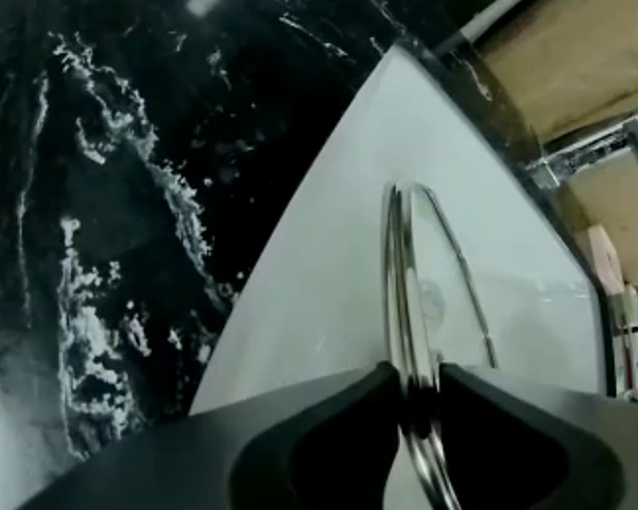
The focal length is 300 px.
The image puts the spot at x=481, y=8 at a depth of 29.5 centimetres.
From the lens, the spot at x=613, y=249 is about 32.9 centimetres away.
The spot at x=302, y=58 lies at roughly 10.9 centimetres from the camera.
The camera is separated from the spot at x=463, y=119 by 21.4 centimetres.
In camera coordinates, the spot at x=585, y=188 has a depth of 29.4 centimetres.
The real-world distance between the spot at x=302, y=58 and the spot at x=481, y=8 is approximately 39.8 centimetres.
